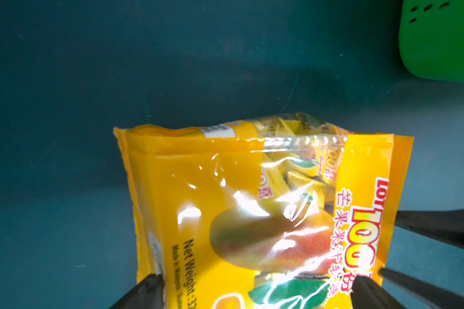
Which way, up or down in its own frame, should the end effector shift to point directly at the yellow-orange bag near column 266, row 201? Move up.
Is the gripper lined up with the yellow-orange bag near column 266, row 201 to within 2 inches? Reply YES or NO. YES
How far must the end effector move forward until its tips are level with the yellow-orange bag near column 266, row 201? The yellow-orange bag near column 266, row 201: 0.018 meters.
